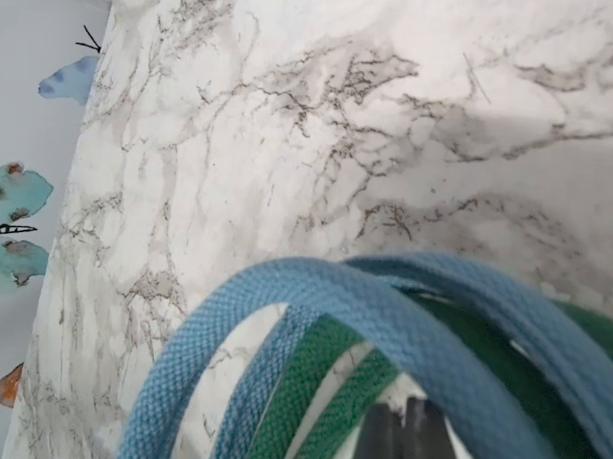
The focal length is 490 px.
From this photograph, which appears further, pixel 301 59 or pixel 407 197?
pixel 301 59

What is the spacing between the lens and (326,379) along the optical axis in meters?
0.173

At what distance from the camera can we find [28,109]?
21.37 inches

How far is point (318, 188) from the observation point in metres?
0.199

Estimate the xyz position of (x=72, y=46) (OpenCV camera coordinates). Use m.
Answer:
(-0.242, -0.184, 0.543)

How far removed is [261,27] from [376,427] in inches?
8.40

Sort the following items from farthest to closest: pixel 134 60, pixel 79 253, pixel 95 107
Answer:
pixel 95 107 → pixel 79 253 → pixel 134 60

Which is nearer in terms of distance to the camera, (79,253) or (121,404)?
(121,404)

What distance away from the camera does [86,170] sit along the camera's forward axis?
1.544ft

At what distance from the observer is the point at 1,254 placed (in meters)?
0.570

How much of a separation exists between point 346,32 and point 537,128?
0.100m

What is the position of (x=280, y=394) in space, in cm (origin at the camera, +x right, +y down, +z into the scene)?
(-0.6, 4.7, 16.4)

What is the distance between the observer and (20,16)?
0.513 meters

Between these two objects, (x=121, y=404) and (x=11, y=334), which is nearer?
(x=121, y=404)

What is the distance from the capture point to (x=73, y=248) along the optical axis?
18.28 inches

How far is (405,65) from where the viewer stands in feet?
0.542

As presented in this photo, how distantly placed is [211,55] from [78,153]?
0.854ft

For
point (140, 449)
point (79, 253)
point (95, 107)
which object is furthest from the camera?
point (95, 107)

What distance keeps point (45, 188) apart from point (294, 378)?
1.631ft

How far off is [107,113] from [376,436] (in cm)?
42.5

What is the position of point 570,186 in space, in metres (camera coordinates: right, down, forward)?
(0.067, -0.010, 0.114)

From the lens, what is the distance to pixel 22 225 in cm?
57.2
